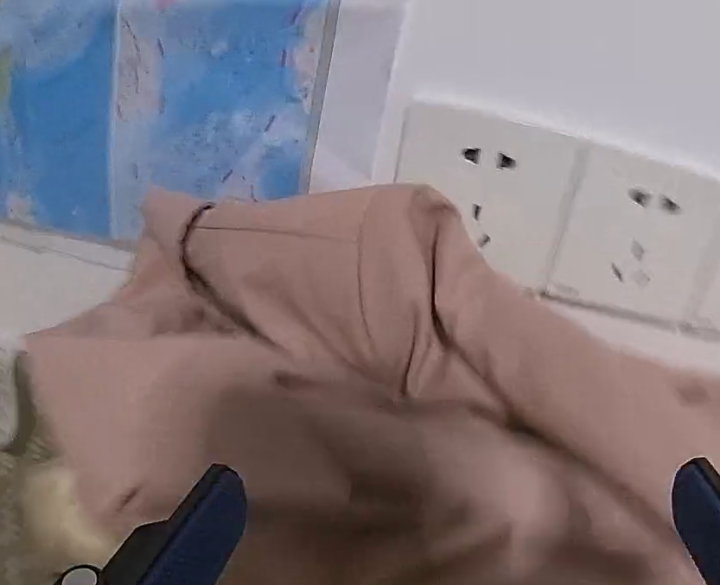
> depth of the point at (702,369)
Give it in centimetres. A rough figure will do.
26 cm.
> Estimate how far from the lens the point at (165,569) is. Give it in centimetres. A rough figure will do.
8 cm or so.
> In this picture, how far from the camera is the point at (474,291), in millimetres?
199 mm, roughly.
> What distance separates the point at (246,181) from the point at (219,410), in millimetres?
About 140 mm.
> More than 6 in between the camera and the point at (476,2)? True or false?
true
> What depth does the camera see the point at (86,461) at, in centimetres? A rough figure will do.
Looks like 16 cm.
